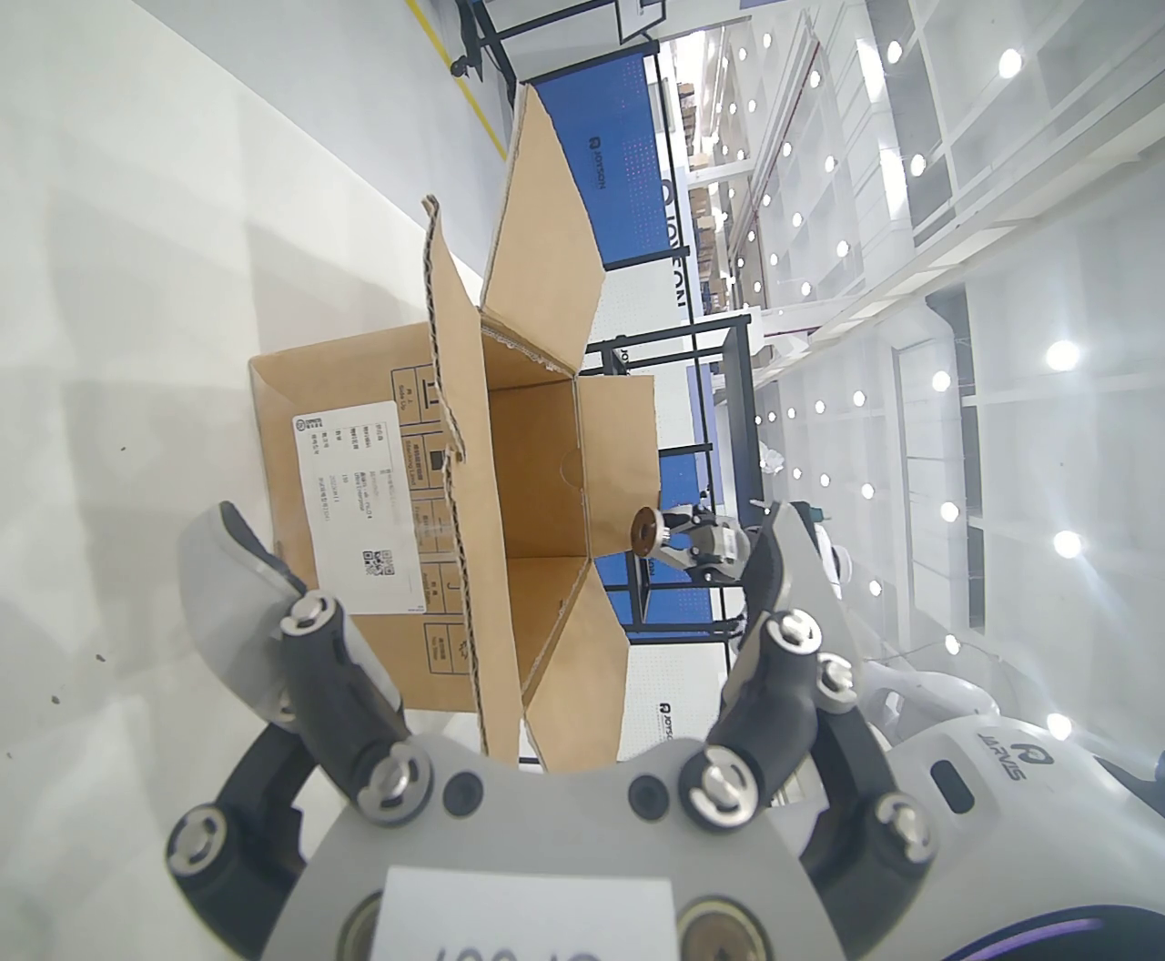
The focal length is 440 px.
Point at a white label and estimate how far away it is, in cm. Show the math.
Pixel: (353, 479)
Edge pixels: (343, 409), (375, 614)
Size in pixels = √((375 − 343)² + (614 − 409)²) = 207 px
Physical size ≈ 12.9 cm
Depth = focal length × physical size / size in pixels = 440 × 12.9 / 207 = 27.4 cm
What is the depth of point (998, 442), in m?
3.592
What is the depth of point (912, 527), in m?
4.500
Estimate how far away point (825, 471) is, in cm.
568.4
